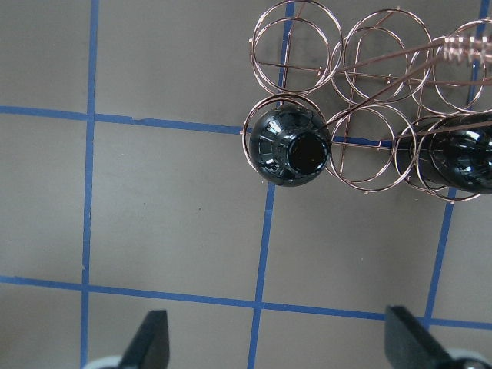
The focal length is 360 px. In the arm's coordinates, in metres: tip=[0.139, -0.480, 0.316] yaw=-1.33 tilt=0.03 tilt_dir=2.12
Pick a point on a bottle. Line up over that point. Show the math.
Bottle: pixel (289, 138)
Spot straight below the gripper: (264, 203)
Error right in the picture ~ 0.013 m
Error up in the picture ~ 0.080 m
Picture right, in the arm's axes = (cos(yaw), sin(yaw)) = (cos(-1.33), sin(-1.33)) = (0.238, -0.971)
Picture up, in the arm's axes = (-sin(yaw), cos(yaw)) = (0.971, 0.238)
Move = error right * picture right + error up * picture up = 0.013 * (0.238, -0.971) + 0.080 * (0.971, 0.238) = (0.081, 0.006) m
Goal = tip + move = (0.139, -0.480) + (0.081, 0.006) = (0.220, -0.474) m
Length of the move = sqrt(0.081**2 + 0.006**2) = 0.081 m
Already lined up (within 0.02 m)? 0.081 >= 0.02, so no
